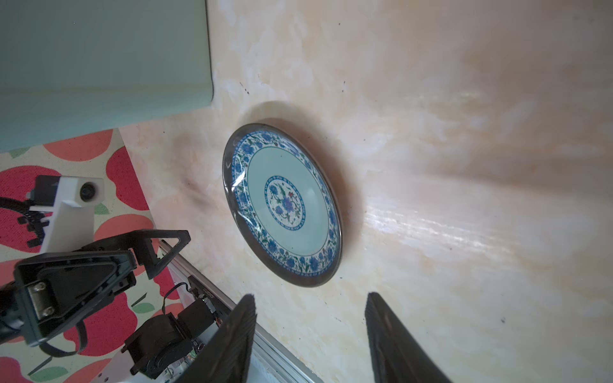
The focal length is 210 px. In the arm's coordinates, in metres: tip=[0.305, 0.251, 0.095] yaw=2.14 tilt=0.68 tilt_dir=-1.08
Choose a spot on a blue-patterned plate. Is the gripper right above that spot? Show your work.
Blue-patterned plate: at (279, 197)
Going straight down, the gripper lands at: (378, 219)
Gap right in the image ≈ -0.097 m
Gap up in the image ≈ -0.013 m (as if seen from straight overhead; perspective puts the point's pixel above the landing spot)
Image right, in the arm's axes = (cos(yaw), sin(yaw)) = (cos(2.14), sin(2.14)) = (-0.539, 0.842)
Image up, in the arm's axes = (-sin(yaw), cos(yaw)) = (-0.842, -0.539)
Move = gap right × image right + gap up × image up = -0.097 × (-0.539, 0.842) + (-0.013) × (-0.842, -0.539) = (0.063, -0.075) m
Target = tip + move = (0.305, 0.251) + (0.063, -0.075) = (0.368, 0.176) m
Length of the move = √(0.063² + (-0.075)²) = 0.098 m
Lined up (within 0.02 m)? 0.098 ≥ 0.02, so no
